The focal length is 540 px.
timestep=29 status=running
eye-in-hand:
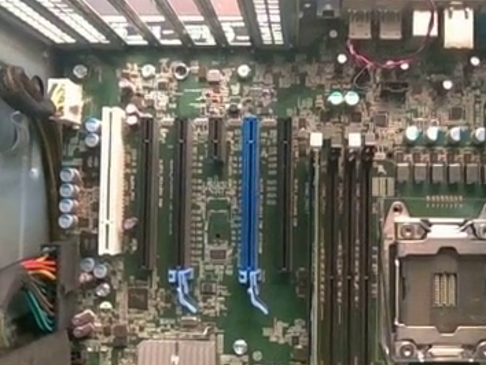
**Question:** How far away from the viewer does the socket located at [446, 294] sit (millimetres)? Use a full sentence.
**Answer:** The scene depth at the socket located at [446, 294] is 311 mm.

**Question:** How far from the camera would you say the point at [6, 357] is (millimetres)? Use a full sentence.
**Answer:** The z-distance from the camera to the point at [6, 357] is 251 mm.

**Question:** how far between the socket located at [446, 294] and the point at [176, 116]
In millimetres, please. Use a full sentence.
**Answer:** In the real scene, the socket located at [446, 294] and the point at [176, 116] are separated by 196 mm, point to point.

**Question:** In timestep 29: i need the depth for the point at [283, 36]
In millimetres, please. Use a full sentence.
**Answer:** In camera coordinates, the point at [283, 36] has a depth of 306 mm.

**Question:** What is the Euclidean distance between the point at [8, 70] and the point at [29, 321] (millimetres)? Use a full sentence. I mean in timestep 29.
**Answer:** The real-world distance between the point at [8, 70] and the point at [29, 321] is approximately 136 mm.

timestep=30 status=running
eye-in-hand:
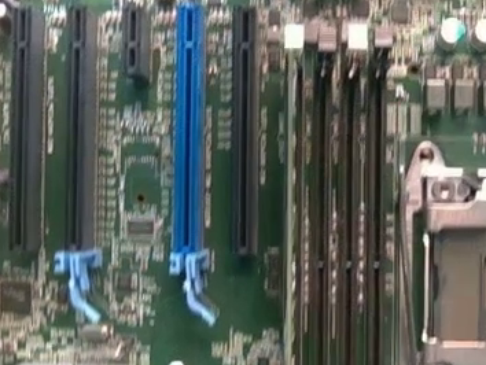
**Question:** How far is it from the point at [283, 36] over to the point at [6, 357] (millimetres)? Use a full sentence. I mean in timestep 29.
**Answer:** The segment joining the point at [283, 36] and the point at [6, 357] has a length of 213 mm.

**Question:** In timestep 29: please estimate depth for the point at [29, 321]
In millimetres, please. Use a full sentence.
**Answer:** The depth of the point at [29, 321] is 312 mm.

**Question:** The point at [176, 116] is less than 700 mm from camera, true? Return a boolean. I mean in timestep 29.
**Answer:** True

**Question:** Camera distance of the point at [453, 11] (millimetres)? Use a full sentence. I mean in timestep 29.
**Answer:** The point at [453, 11] appears at a camera distance of 291 mm.

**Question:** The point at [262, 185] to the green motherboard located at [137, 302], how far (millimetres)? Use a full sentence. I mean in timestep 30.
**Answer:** A string stretched from the point at [262, 185] to the green motherboard located at [137, 302] would measure 65 mm.

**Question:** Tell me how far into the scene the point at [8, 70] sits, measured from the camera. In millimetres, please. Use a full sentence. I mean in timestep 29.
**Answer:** The camera sees the point at [8, 70] at a depth of 284 mm.

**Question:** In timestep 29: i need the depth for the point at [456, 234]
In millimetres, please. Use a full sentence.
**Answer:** The distance between the lens and the point at [456, 234] is 309 mm.

